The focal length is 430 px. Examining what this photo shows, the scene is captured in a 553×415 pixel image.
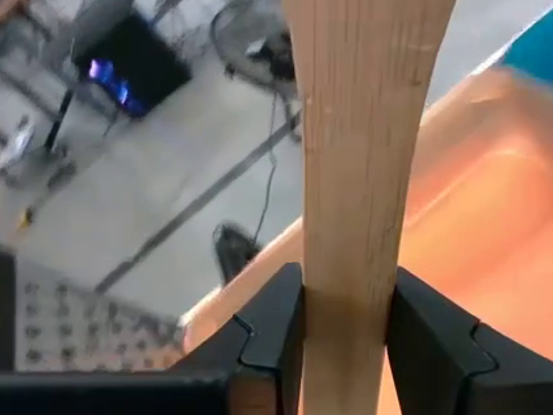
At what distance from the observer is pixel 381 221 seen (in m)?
0.075

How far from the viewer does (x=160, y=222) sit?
6.329 ft

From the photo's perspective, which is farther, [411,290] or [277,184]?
[277,184]

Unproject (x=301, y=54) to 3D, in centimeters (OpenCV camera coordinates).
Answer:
(0.4, -2.2, 6.3)

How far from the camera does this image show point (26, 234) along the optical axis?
258.1 cm

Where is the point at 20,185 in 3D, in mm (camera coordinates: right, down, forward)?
(-1722, -144, 2985)

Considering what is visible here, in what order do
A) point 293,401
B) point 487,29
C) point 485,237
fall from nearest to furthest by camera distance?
point 293,401
point 485,237
point 487,29

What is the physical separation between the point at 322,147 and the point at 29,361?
0.161 m

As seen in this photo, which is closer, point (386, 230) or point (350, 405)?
point (386, 230)

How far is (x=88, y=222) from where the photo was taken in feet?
7.482

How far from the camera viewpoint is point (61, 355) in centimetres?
18.5

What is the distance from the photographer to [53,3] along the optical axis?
2644 millimetres

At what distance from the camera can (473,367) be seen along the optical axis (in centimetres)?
5.8

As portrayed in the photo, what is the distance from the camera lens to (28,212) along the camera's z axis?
2.712 m

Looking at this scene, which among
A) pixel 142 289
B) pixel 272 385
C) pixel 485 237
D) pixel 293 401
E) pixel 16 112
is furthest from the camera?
pixel 16 112

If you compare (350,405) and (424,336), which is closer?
(424,336)

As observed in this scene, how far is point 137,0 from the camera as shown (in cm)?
242.5

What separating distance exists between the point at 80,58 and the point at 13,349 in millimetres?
2415

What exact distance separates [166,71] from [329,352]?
253.2 cm

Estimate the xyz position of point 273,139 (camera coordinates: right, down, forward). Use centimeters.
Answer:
(-0.7, -28.4, 180.9)

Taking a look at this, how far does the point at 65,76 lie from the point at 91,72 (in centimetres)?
22.0

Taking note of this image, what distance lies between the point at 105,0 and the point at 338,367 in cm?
258.0

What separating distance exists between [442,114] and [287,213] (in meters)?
1.278
